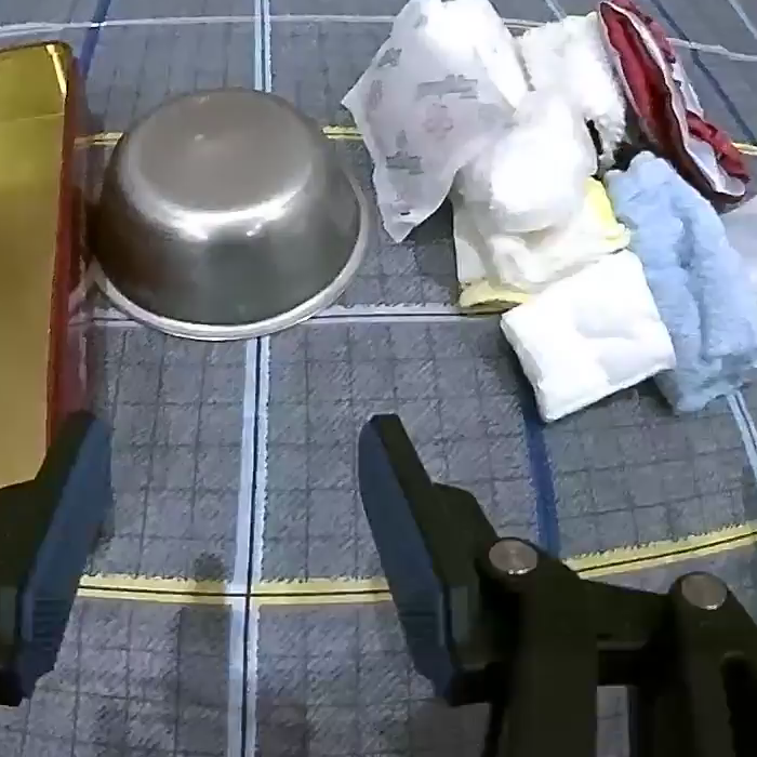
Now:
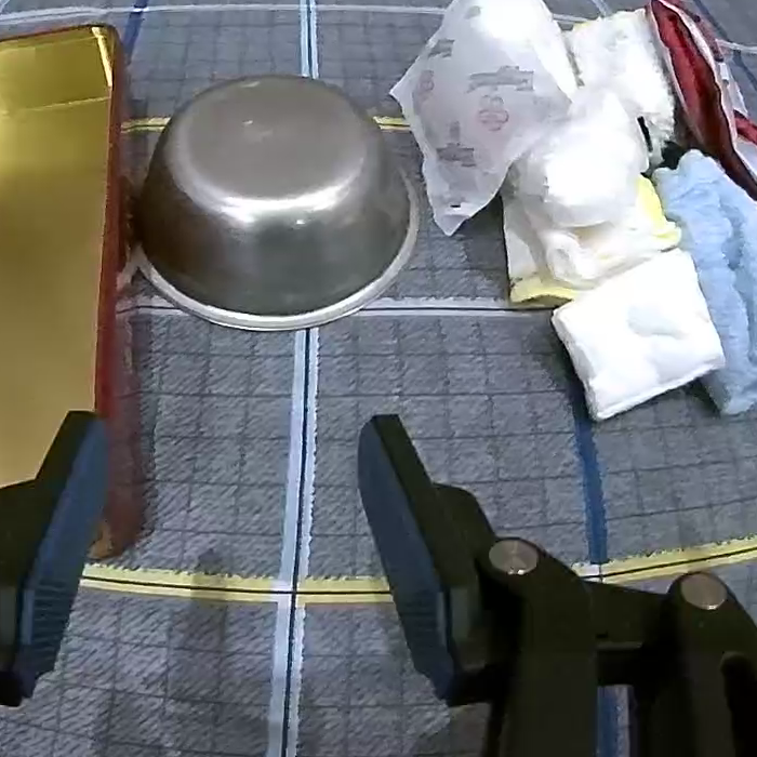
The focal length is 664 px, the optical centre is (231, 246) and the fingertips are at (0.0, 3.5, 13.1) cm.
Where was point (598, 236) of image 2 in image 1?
[546, 240]
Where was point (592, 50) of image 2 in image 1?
[541, 55]
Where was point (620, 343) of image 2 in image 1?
[569, 346]
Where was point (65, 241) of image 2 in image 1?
[29, 255]
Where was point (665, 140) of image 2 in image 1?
[617, 142]
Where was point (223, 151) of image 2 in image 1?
[174, 165]
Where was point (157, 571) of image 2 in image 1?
[116, 576]
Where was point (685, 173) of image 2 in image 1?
[636, 174]
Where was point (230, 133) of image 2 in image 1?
[182, 147]
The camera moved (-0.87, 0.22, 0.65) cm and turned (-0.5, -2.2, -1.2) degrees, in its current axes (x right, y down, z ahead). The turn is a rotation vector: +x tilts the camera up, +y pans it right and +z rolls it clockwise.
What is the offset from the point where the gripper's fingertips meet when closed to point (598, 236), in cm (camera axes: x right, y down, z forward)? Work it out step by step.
Match in image 1: (546, 240)
Lens distortion: too large to triangulate
Depth ≈ 22.9 cm
Right of the camera ≈ 14.2 cm
Down from the camera ≈ -0.4 cm
From the fingertips = (right, down, depth) − fingertips = (14.2, -0.4, 22.9) − (0.0, 3.5, 13.1) = (14.2, -3.9, 9.8) cm
If I closed now, would that point be between the fingertips? no
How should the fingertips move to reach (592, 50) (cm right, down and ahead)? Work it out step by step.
Match in image 1: (541, 55)
Lens distortion: too large to triangulate
Depth ≈ 27.4 cm
Right of the camera ≈ 17.3 cm
Down from the camera ≈ -9.4 cm
From the fingertips = (right, down, depth) − fingertips = (17.3, -9.4, 27.4) − (0.0, 3.5, 13.1) = (17.3, -12.9, 14.3) cm
If I closed now, would that point be between the fingertips? no
